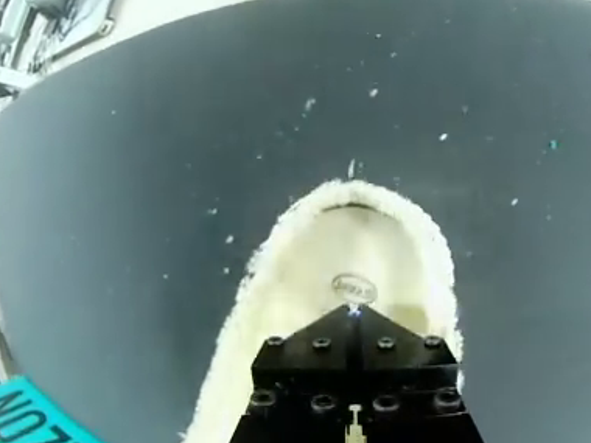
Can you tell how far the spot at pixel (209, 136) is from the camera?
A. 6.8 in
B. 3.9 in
A. 6.8 in
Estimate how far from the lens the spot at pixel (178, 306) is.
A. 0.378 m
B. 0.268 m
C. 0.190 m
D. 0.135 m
C. 0.190 m
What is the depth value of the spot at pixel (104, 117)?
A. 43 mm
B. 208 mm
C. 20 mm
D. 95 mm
B. 208 mm
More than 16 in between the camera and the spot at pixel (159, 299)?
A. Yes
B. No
B. No
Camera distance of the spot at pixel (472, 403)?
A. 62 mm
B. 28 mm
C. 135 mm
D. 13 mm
C. 135 mm
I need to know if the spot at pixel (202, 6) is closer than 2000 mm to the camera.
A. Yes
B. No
A. Yes
